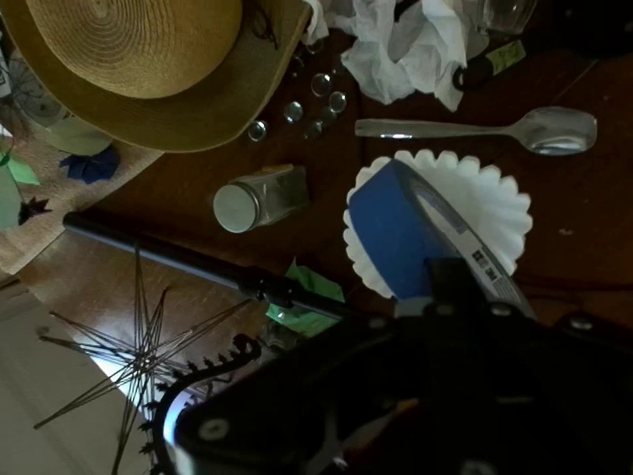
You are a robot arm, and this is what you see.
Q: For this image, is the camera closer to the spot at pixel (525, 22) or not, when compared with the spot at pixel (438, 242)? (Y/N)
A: N
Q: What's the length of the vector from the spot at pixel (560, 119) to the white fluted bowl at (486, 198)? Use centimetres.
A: 8 centimeters
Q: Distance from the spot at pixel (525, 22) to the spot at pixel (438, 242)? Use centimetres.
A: 28 centimeters
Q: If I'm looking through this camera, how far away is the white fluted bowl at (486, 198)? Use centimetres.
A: 41 centimeters
